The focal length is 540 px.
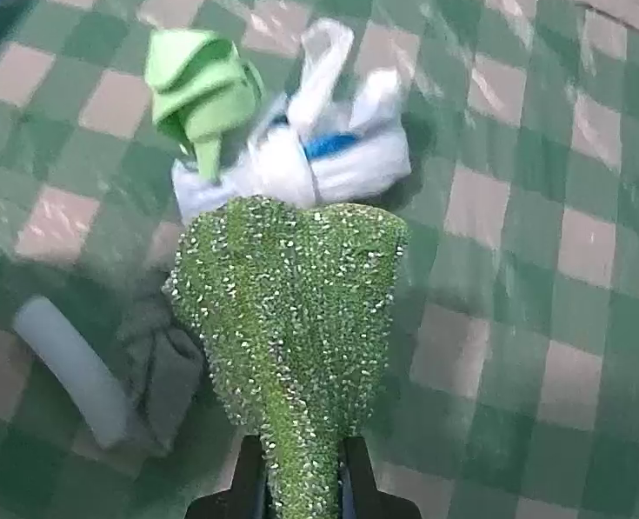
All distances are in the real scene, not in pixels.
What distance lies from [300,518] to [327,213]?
75 millimetres

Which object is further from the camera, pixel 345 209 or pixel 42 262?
pixel 42 262

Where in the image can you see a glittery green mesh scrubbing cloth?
[295, 315]

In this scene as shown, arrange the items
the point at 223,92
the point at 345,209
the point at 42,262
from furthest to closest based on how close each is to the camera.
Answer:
the point at 42,262
the point at 223,92
the point at 345,209

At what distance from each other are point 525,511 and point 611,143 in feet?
0.620

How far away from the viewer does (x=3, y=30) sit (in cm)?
24.5

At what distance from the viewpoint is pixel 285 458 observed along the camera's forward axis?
101mm

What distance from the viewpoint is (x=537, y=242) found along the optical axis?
23.4 centimetres

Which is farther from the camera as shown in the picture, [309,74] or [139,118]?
[139,118]

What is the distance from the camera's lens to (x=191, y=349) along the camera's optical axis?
18.2 cm

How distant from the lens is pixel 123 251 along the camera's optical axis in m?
0.219

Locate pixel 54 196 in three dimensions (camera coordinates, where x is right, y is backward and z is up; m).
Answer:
(-0.119, -0.222, 0.031)

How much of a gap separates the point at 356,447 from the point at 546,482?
0.135 meters

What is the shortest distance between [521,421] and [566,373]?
31 mm

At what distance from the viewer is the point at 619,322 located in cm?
22.3

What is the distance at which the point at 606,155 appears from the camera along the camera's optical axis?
0.817ft

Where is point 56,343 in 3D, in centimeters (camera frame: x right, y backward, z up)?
(-10.2, -18.9, -3.1)

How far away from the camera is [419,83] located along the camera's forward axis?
0.840ft
